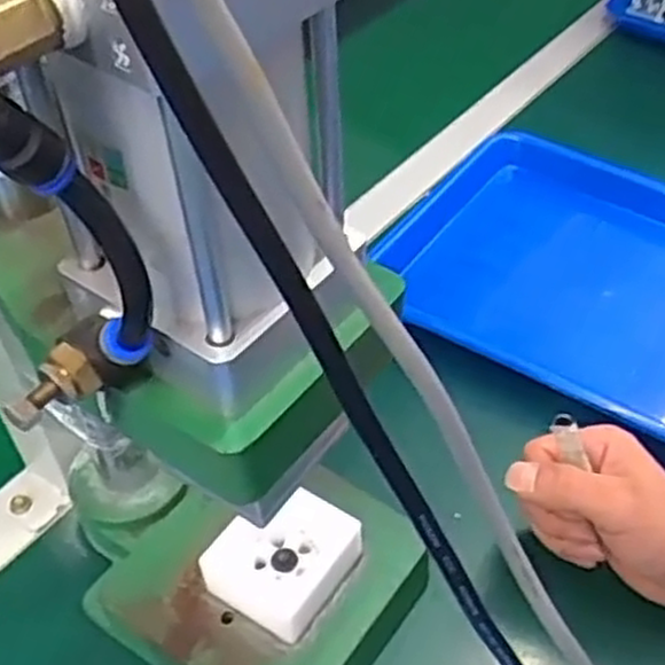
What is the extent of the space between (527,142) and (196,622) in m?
0.49

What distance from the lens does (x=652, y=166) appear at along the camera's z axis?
2.820 ft

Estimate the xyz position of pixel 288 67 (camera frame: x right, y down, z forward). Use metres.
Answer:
(-0.012, -0.073, 0.237)

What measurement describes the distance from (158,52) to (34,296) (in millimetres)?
191

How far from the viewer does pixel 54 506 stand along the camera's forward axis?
53.5 cm

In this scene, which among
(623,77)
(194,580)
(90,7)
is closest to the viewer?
(90,7)

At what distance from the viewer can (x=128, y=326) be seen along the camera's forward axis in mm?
254

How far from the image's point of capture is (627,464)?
44.3 centimetres

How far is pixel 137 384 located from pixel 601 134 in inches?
27.81

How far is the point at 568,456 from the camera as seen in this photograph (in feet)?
1.46

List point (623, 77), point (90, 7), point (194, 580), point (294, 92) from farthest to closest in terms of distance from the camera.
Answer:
1. point (623, 77)
2. point (194, 580)
3. point (294, 92)
4. point (90, 7)

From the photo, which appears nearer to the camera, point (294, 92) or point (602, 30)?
point (294, 92)

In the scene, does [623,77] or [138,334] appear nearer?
[138,334]

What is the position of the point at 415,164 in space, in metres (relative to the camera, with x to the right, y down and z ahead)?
(0.074, -0.149, 0.756)

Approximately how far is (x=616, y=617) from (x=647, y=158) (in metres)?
0.55

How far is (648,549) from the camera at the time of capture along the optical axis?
0.42 m

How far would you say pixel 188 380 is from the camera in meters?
0.28

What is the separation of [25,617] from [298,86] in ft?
1.24

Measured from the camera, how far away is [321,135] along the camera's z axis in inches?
10.06

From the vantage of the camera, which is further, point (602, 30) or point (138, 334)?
point (602, 30)

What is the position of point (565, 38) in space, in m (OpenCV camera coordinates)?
(0.264, -0.334, 0.942)

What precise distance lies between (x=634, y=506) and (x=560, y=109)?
55.2cm

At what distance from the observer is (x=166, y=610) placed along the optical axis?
17.57 inches
